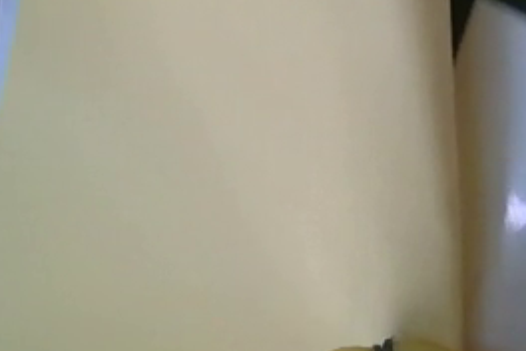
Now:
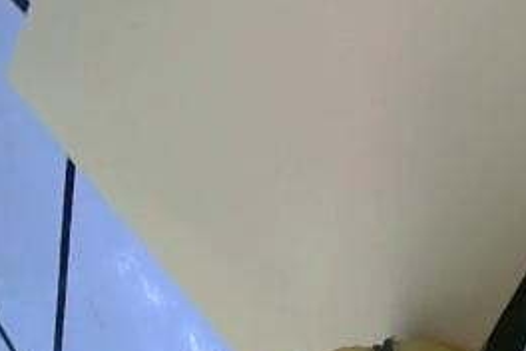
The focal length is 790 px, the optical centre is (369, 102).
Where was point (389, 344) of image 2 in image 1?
on the gripper
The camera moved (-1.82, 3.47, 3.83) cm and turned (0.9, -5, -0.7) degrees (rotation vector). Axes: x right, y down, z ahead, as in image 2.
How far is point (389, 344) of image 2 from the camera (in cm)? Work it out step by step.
In image 1: it moves with the camera, so can't triangulate
Estimated depth ≈ 9.0 cm
